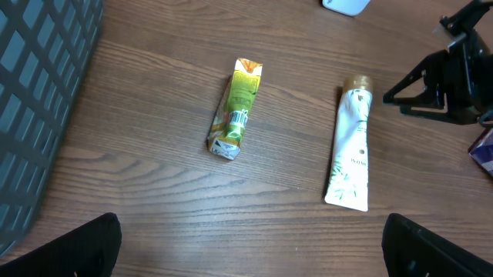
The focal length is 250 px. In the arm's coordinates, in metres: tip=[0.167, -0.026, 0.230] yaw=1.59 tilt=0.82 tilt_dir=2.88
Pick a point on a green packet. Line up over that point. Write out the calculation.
Green packet: pixel (226, 133)
Going straight down, the gripper lands at: (190, 223)
Offset right in the image ≈ 0.032 m
Offset up in the image ≈ 0.107 m
Image right, in the arm's axes = (cos(yaw), sin(yaw)) = (cos(1.59), sin(1.59)) = (-0.019, 1.000)
Image up, in the arm's axes = (-sin(yaw), cos(yaw)) = (-1.000, -0.019)
Move = offset right * image right + offset up * image up = 0.032 * (-0.019, 1.000) + 0.107 * (-1.000, -0.019) = (-0.108, 0.030) m
Goal = tip + move = (0.167, -0.026) + (-0.108, 0.030) = (0.059, 0.004) m
Length of the move = sqrt((-0.108)^2 + 0.030^2) = 0.112 m
Already lined up (within 0.02 m)? 0.112 >= 0.02, so no
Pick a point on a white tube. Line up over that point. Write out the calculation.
White tube: pixel (347, 195)
Going straight down, the gripper lands at: (190, 223)
Offset right in the image ≈ 0.223 m
Offset up in the image ≈ 0.042 m
Image right, in the arm's axes = (cos(yaw), sin(yaw)) = (cos(1.59), sin(1.59)) = (-0.019, 1.000)
Image up, in the arm's axes = (-sin(yaw), cos(yaw)) = (-1.000, -0.019)
Move = offset right * image right + offset up * image up = 0.223 * (-0.019, 1.000) + 0.042 * (-1.000, -0.019) = (-0.046, 0.222) m
Goal = tip + move = (0.167, -0.026) + (-0.046, 0.222) = (0.121, 0.196) m
Length of the move = sqrt((-0.046)^2 + 0.222^2) = 0.227 m
Already lined up (within 0.02 m)? 0.227 >= 0.02, so no
